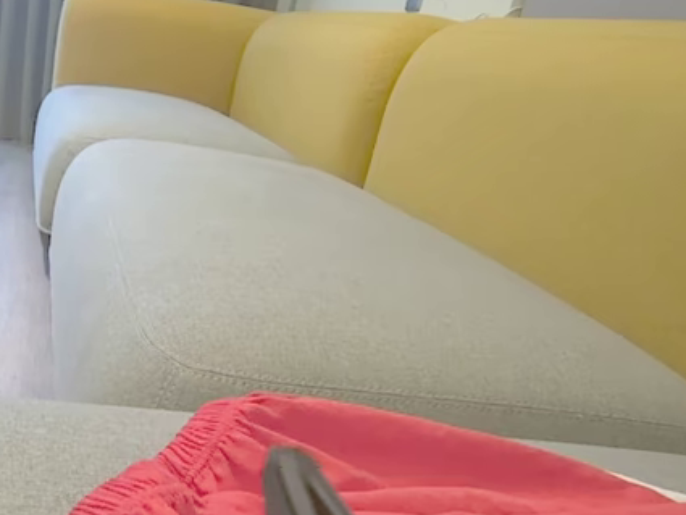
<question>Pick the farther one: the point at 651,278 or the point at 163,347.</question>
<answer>point at 651,278</answer>
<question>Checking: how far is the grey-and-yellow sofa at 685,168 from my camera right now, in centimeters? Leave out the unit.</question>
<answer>100.2</answer>
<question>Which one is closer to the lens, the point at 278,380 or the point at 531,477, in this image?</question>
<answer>point at 531,477</answer>
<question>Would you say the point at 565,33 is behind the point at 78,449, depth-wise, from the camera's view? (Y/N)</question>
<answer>Y</answer>
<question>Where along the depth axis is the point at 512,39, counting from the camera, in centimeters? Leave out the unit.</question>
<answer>143.7</answer>
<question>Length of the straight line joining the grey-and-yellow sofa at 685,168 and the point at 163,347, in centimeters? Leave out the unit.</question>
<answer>63.7</answer>
